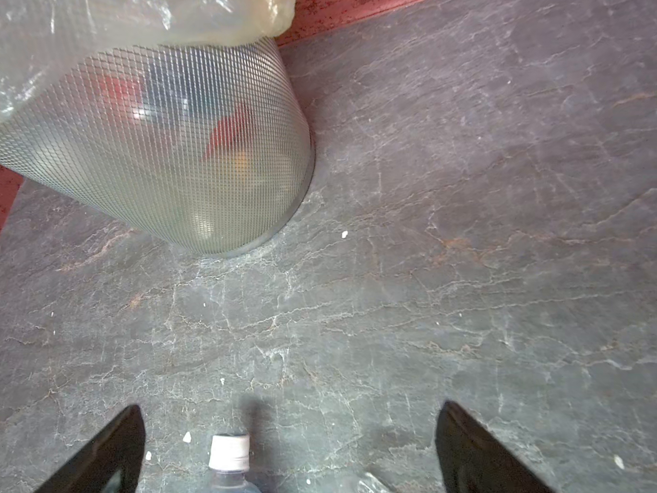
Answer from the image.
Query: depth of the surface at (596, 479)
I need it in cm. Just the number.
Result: 22.6
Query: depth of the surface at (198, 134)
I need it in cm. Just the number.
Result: 21.0
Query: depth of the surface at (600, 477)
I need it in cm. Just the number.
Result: 22.6
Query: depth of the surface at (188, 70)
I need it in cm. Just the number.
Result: 18.2
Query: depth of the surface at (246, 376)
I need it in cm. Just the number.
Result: 30.6
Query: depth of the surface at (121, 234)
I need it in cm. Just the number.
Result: 42.6
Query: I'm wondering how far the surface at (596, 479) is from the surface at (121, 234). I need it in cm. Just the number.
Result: 52.2
